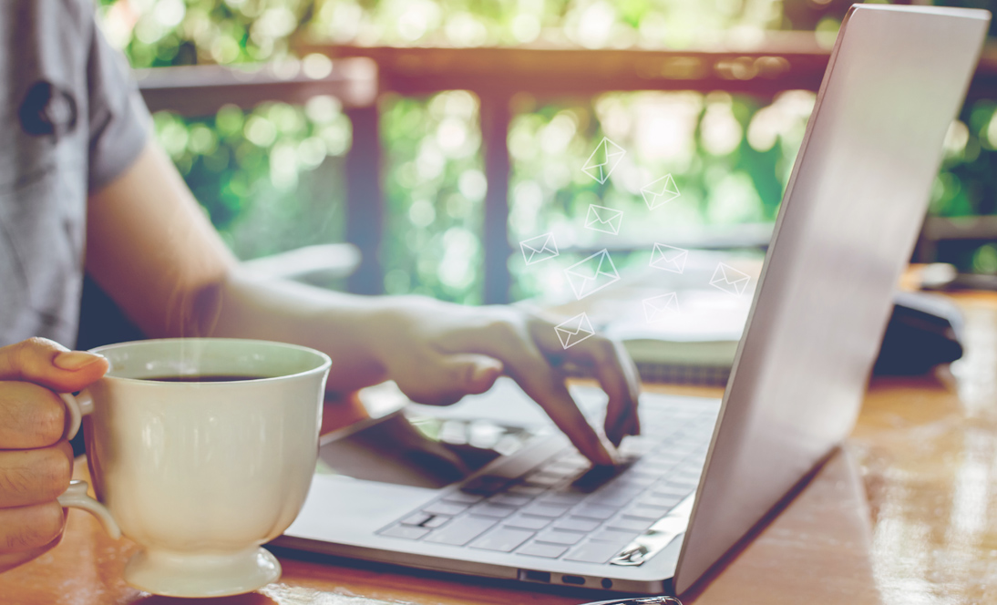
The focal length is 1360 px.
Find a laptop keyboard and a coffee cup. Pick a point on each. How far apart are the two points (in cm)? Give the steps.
Laptop keyboard: pixel (572, 496), depth: about 59.0 cm
Coffee cup: pixel (200, 456), depth: about 48.5 cm
Offset across the image: about 14.2 cm
Depth offset = 59.0 - 48.5 = 10.5 cm
Straight-line distance = sqrt(offset across the image^2 + depth offset^2) = sqrt(14.2^2 + 10.5^2) = 17.7 cm
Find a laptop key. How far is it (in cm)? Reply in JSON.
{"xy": [460, 530], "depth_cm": 54.9}
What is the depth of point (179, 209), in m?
0.832
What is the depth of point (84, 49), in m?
0.787
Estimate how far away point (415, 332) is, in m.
0.689
